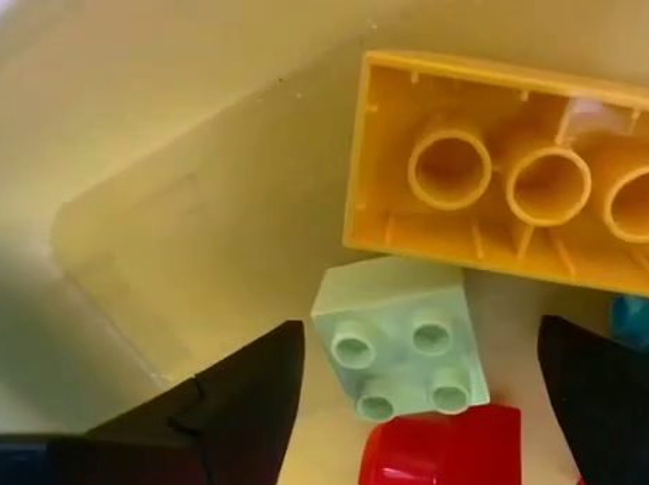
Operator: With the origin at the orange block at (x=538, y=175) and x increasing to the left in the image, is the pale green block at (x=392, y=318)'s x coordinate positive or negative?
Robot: positive
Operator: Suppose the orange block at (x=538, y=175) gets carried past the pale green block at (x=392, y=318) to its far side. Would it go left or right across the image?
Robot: left
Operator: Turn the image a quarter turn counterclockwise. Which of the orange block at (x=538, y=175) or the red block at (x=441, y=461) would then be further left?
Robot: the orange block
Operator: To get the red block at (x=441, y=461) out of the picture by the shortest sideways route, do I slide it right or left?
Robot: right
